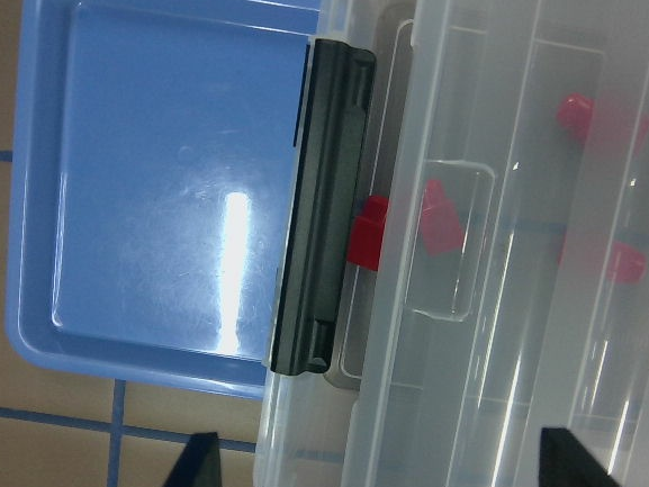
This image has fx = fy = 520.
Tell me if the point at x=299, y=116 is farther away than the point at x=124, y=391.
nope
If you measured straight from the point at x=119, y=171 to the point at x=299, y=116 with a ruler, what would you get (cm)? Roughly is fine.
23
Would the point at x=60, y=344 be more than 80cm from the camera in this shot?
nope
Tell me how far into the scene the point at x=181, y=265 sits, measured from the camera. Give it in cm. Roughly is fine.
47
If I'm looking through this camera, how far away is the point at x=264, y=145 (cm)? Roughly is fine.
45
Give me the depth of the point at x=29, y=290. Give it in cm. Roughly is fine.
46
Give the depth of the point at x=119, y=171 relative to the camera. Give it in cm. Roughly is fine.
46
